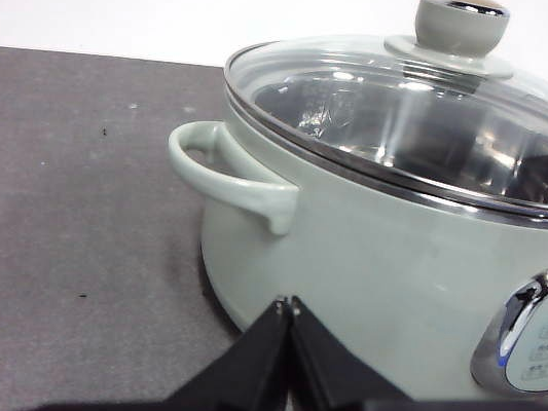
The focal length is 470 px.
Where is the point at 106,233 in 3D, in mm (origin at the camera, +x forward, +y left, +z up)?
(349, 124, -21)

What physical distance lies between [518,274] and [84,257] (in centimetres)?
26.7

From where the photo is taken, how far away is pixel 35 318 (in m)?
0.274

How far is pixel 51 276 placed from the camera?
0.304 m

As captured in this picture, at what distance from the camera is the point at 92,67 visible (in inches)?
25.79

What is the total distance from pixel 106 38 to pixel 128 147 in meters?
0.317

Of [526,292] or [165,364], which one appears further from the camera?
[165,364]

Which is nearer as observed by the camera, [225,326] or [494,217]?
[494,217]

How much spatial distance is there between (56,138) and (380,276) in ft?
1.260

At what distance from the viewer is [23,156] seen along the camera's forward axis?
0.424 metres

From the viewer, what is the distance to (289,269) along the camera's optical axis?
213mm

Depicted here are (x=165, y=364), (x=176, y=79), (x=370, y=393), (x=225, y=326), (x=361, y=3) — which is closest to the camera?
(x=370, y=393)

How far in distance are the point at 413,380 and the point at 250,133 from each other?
0.135m

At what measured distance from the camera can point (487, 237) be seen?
0.175 m

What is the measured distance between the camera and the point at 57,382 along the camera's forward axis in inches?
9.49

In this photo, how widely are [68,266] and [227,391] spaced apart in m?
0.265

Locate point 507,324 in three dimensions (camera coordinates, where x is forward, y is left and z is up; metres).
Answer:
(0.188, -0.096, -0.049)

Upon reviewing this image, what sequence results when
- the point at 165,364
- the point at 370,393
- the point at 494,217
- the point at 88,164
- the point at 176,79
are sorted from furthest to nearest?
the point at 176,79 → the point at 88,164 → the point at 165,364 → the point at 494,217 → the point at 370,393

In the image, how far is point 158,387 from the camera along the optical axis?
0.808ft

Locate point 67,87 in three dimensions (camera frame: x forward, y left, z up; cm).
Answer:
(57.6, 24.8, 14.1)

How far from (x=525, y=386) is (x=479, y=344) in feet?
0.117

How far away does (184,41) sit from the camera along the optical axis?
733 millimetres

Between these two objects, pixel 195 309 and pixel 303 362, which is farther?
pixel 195 309
